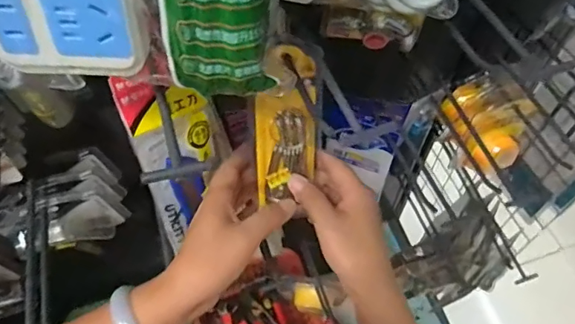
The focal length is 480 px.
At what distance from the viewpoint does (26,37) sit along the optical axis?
216mm

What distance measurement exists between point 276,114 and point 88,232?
31.6 cm

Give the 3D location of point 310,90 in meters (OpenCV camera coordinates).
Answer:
(0.019, -0.060, 0.399)

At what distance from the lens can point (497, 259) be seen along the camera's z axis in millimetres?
835

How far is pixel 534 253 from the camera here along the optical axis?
4.585ft

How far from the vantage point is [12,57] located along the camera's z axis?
0.732 ft

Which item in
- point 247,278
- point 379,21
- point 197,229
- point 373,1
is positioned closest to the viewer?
point 373,1

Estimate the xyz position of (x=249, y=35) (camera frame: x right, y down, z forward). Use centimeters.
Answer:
(-1.6, -5.3, 20.0)

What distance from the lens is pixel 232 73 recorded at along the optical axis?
0.213 metres

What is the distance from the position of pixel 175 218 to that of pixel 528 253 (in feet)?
4.250

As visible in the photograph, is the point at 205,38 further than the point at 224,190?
No

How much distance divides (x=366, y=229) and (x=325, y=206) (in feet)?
0.131

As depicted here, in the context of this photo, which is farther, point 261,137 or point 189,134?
point 261,137

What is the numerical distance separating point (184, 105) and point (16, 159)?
25.3 cm

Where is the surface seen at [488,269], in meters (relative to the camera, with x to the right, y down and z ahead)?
(0.355, 0.190, 0.847)

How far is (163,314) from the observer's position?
34.3 cm

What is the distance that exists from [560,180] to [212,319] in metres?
0.805

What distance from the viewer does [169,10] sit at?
195 mm

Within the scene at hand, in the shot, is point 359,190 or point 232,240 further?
point 359,190

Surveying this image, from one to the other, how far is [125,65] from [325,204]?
220 millimetres

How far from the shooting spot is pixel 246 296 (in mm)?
1170

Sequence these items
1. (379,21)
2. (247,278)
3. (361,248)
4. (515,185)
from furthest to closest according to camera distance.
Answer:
(247,278)
(515,185)
(379,21)
(361,248)

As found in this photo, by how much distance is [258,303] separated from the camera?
1.161m
